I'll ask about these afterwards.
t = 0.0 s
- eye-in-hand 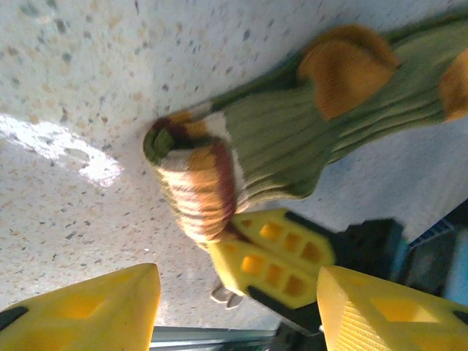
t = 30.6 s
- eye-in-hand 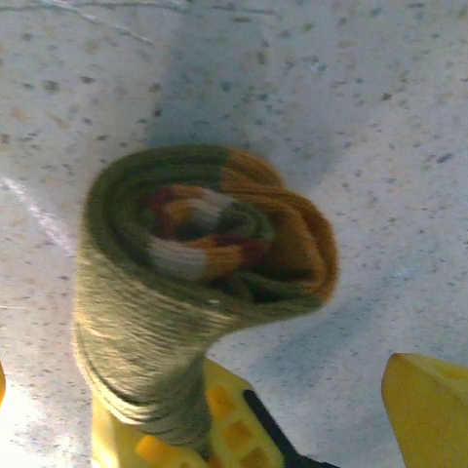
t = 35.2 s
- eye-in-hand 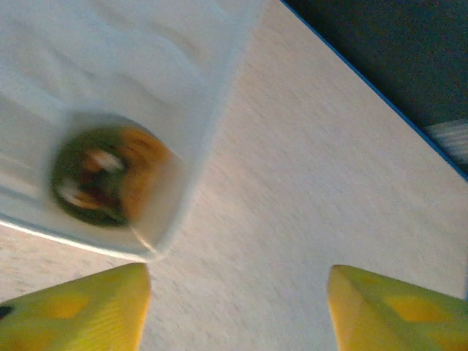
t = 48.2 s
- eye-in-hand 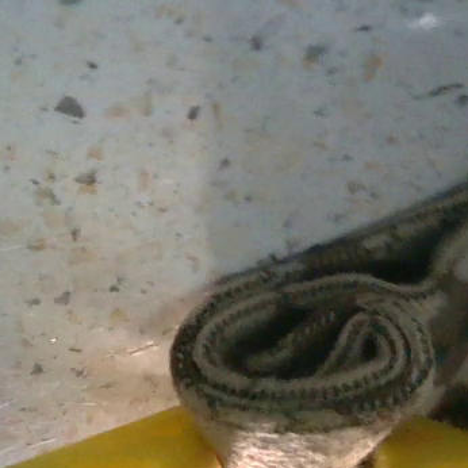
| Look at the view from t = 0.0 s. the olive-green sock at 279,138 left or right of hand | right |
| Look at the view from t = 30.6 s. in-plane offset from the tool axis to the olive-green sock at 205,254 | right by 0.1 in / up by 1.2 in |
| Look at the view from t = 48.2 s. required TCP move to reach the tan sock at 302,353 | right by 0.1 in / up by 0.8 in / back by 0.2 in |
